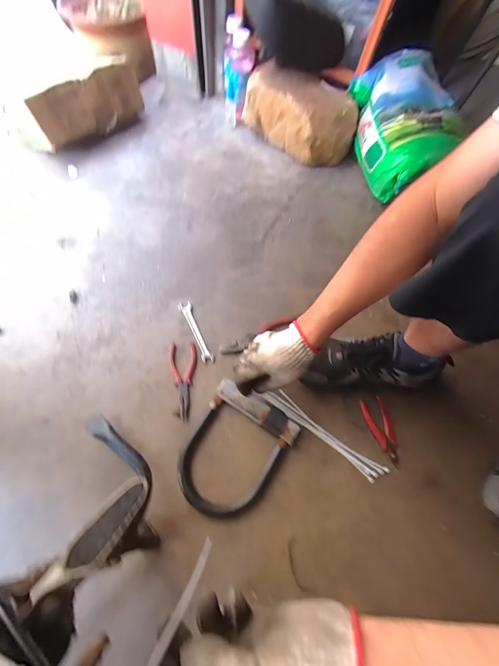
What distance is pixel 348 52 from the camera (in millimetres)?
891

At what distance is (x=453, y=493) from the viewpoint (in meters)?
0.51

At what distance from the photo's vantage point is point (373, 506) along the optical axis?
48.2cm

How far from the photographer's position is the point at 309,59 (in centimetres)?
87.0

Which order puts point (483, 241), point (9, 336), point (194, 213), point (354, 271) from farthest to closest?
point (194, 213) → point (9, 336) → point (354, 271) → point (483, 241)

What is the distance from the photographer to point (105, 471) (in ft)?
1.55

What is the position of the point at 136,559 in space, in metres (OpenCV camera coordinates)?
(-0.163, 0.326, 0.404)

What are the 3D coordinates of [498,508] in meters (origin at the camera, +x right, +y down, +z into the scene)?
(0.417, 0.295, 0.470)

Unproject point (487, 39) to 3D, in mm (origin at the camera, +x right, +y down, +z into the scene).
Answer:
(931, -1148, 1096)

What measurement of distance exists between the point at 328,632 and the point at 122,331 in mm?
547

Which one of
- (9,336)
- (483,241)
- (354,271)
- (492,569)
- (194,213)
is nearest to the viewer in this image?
(483,241)

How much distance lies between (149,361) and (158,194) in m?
0.47

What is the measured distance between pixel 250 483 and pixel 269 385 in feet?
0.58

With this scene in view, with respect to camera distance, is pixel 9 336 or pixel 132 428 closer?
pixel 132 428

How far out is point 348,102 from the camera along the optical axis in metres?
0.79

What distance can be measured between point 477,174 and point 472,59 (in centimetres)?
147.7

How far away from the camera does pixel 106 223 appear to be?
27.47 inches

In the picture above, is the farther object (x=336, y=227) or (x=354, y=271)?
(x=336, y=227)

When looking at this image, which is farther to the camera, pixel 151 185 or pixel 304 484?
pixel 151 185

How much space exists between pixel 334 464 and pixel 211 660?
36.3 cm

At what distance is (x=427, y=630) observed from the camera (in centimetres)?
20.4

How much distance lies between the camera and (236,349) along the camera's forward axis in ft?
1.87

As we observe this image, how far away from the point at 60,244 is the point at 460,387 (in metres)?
0.95
